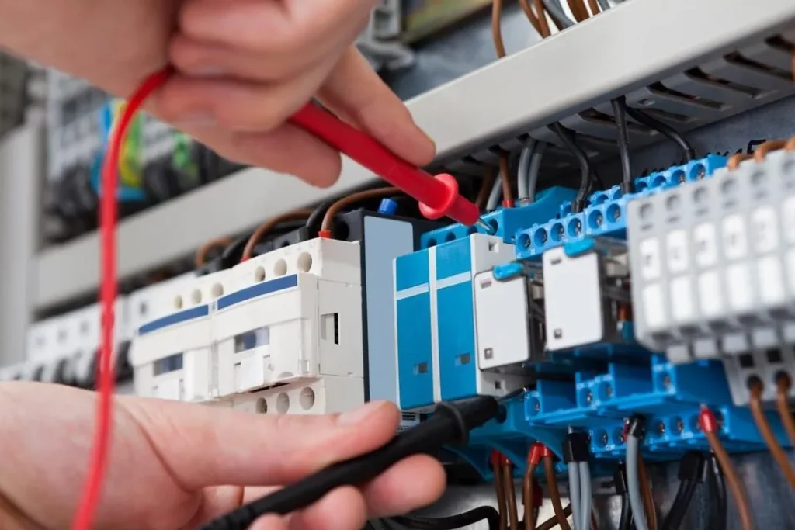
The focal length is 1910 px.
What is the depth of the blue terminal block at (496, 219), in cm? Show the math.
Edges: (419, 248), (576, 192)
Real size ≈ 6.1 cm
Size in pixels = sqrt((576 - 419)^2 + (248 - 192)^2) = 167 px
Depth = focal length * real size / size in pixels = 1910 * 6.1 / 167 = 69.8 cm
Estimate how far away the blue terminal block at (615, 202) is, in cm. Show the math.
Edges: (513, 242), (725, 164)
Real size ≈ 7.6 cm
Size in pixels = sqrt((725 - 513)^2 + (242 - 164)^2) = 226 px
Depth = focal length * real size / size in pixels = 1910 * 7.6 / 226 = 64.2 cm
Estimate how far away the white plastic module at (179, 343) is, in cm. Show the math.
Edges: (184, 276), (168, 398)
Real size ≈ 4.9 cm
Size in pixels = sqrt((184 - 168)^2 + (398 - 276)^2) = 123 px
Depth = focal length * real size / size in pixels = 1910 * 4.9 / 123 = 76.1 cm
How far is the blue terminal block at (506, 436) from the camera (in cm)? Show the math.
Edges: (457, 455), (527, 393)
Real size ≈ 3.3 cm
Size in pixels = sqrt((527 - 457)^2 + (455 - 393)^2) = 94 px
Depth = focal length * real size / size in pixels = 1910 * 3.3 / 94 = 67.1 cm
